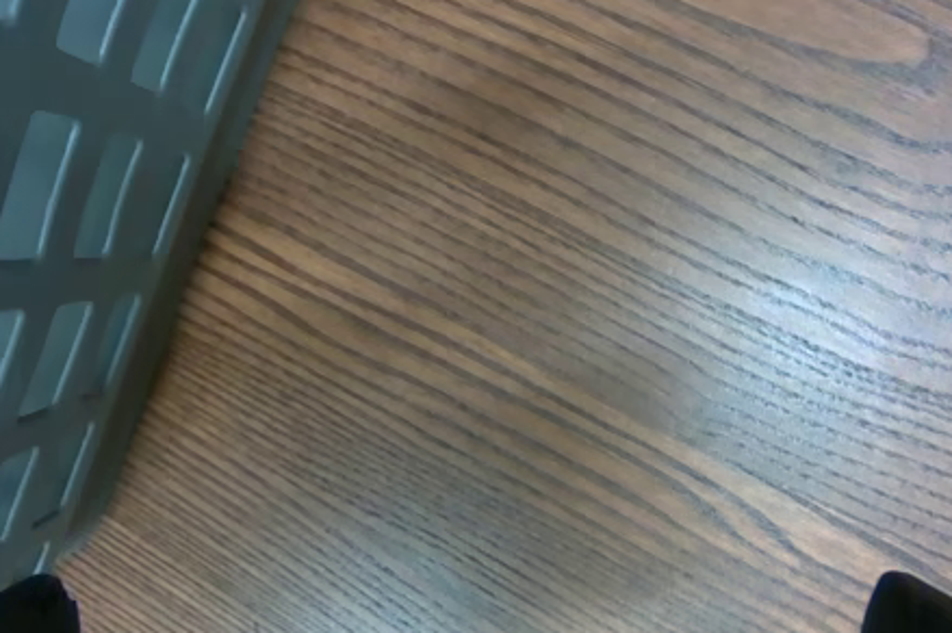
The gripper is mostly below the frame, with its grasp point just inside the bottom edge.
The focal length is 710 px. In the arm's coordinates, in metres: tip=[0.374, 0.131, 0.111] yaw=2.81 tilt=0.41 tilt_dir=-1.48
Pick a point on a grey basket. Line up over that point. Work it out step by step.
Grey basket: at (1, 115)
Spot straight below the gripper: (517, 448)
Gap right in the picture ≈ -0.082 m
Gap up in the picture ≈ 0.074 m
Picture right, in the arm's axes = (cos(yaw), sin(yaw)) = (cos(2.81), sin(2.81)) = (-0.946, 0.326)
Picture up, in the arm's axes = (-sin(yaw), cos(yaw)) = (-0.326, -0.946)
Move = gap right × picture right + gap up × picture up = -0.082 × (-0.946, 0.326) + 0.074 × (-0.326, -0.946) = (0.053, -0.097) m
New position = tip + move = (0.374, 0.131) + (0.053, -0.097) = (0.427, 0.034) m
Distance to move = √(0.053² + (-0.097)²) = 0.111 m
Lined up already (within 0.02 m)? 0.111 ≥ 0.02, so no
